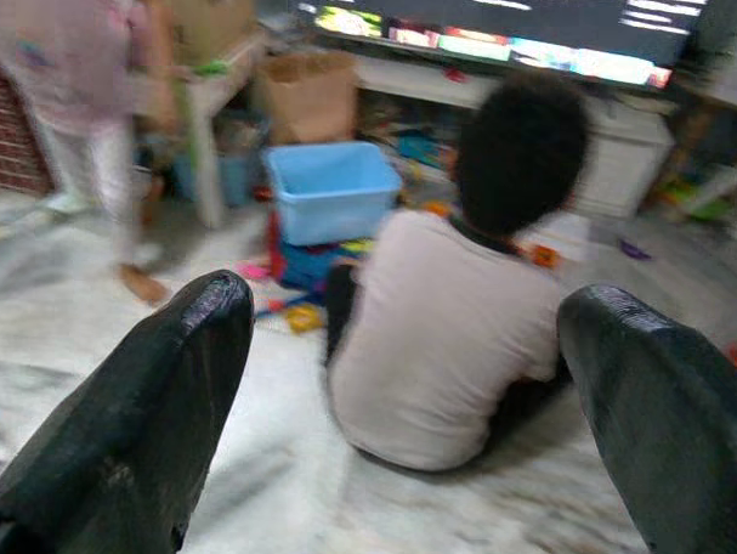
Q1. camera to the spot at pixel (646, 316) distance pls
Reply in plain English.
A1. The camera is 8.4 centimeters from the spot at pixel (646, 316).

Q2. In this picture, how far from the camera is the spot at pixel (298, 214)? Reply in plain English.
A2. The spot at pixel (298, 214) sits about 117.2 centimeters away.

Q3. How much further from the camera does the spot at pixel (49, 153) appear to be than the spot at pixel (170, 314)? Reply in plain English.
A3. Around 127.7 centimeters deeper.

